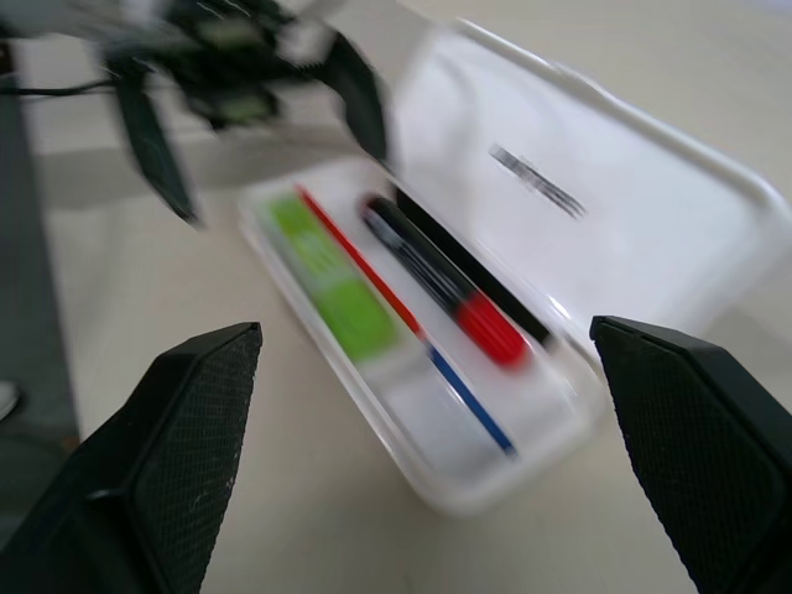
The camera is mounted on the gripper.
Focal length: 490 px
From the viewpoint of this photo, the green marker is 22.9 cm away.
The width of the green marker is 2.7 cm.
